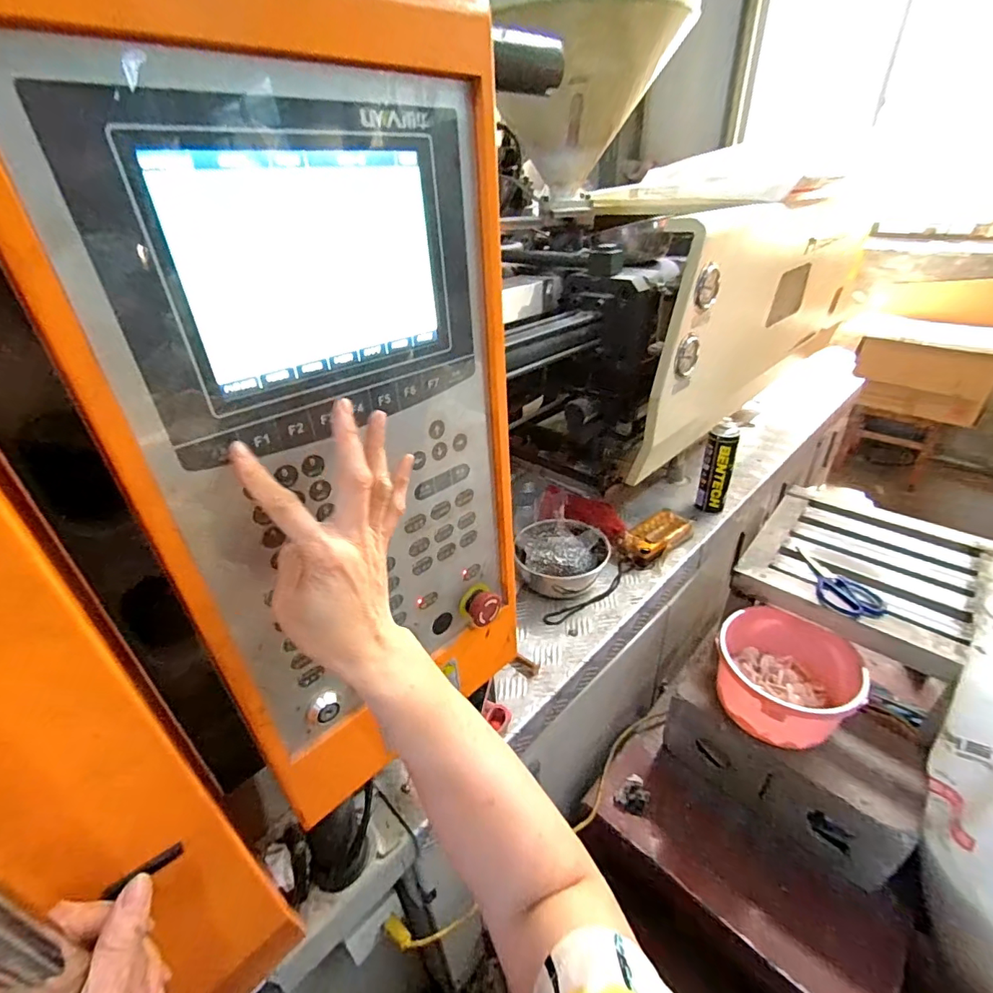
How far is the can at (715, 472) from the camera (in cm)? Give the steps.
Edges: (728, 418), (708, 514)
Real span across the view: about 22.1 cm
Apparent span = sqrt((728 - 708)^2 + (514 - 418)^2) = 98 px
Focal length: about 490 px
Distance from the camera = focal length * real span / apparent span = 490 * 22.1 / 98 = 110.5 cm
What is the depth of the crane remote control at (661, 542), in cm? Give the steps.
Edges: (625, 557), (685, 518)
Real span across the view: about 15.4 cm
Apparent span = sqrt((685 - 625)^2 + (557 - 518)^2) = 72 px
Distance from the camera = focal length * real span / apparent span = 490 * 15.4 / 72 = 104.8 cm
